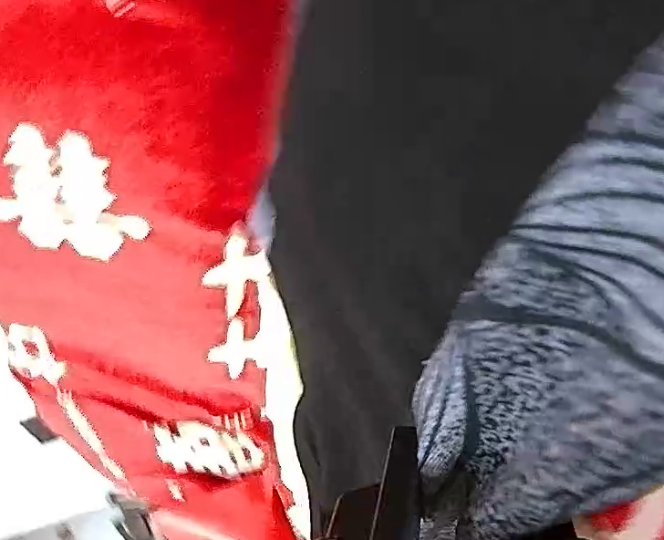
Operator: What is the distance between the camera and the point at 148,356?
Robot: around 34.3 inches
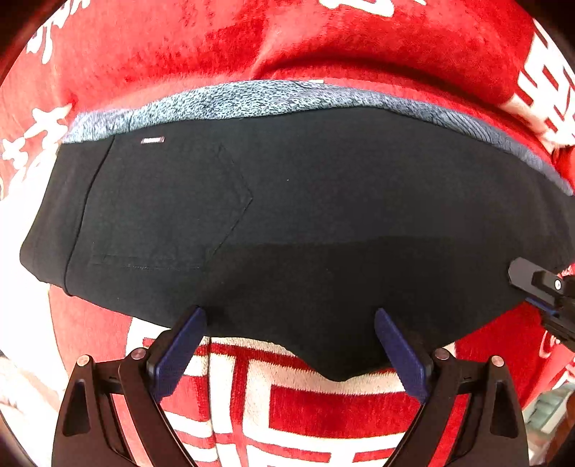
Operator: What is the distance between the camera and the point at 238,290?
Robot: around 4.8 inches
